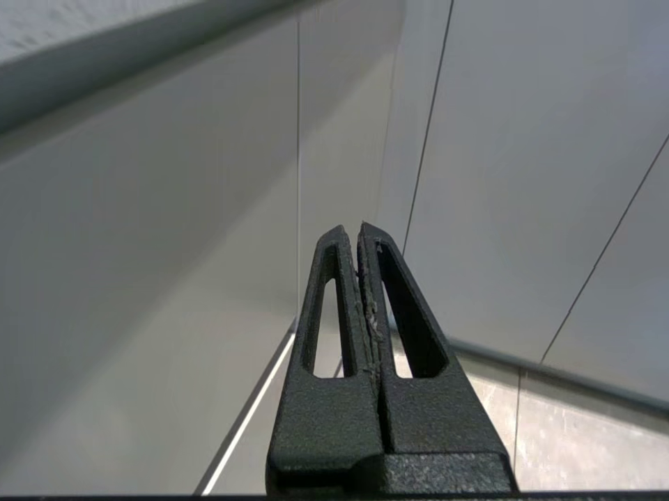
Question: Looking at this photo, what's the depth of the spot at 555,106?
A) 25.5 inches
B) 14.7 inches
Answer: A

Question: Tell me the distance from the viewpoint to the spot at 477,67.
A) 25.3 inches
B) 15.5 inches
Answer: A

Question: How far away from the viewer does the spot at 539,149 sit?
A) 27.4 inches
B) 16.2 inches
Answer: A

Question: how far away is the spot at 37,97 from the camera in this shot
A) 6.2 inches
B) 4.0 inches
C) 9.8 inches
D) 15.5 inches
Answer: A

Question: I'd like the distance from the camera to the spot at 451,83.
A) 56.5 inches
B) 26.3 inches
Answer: B

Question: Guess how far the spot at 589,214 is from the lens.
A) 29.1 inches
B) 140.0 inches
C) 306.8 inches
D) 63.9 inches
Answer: A

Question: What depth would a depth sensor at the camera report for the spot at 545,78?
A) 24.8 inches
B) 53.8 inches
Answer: A

